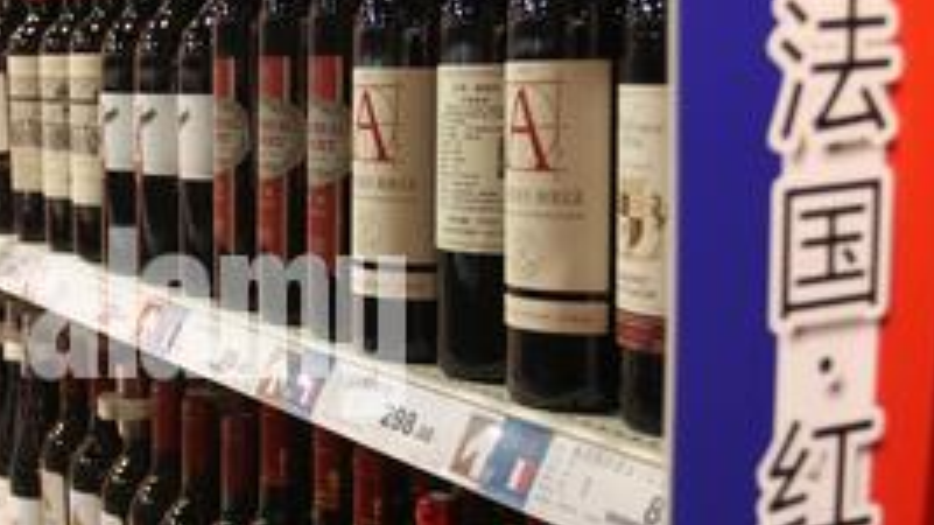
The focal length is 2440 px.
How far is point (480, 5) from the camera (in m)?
1.464
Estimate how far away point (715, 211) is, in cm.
115.9
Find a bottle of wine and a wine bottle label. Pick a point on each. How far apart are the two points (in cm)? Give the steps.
Bottle of wine: at (568, 148), depth ≈ 140.3 cm
Wine bottle label: at (557, 194), depth ≈ 141.3 cm
Gap in the image plane ≈ 2.6 cm
Depth gap = 141.3 - 140.3 = 1.0 cm
Straight-line distance = sqrt(gap in the image plane^2 + depth gap^2) = sqrt(2.6^2 + 1.0^2) = 2.8 cm
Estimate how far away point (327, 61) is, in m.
1.620
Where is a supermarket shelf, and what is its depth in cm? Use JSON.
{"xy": [365, 400], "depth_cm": 154.3}
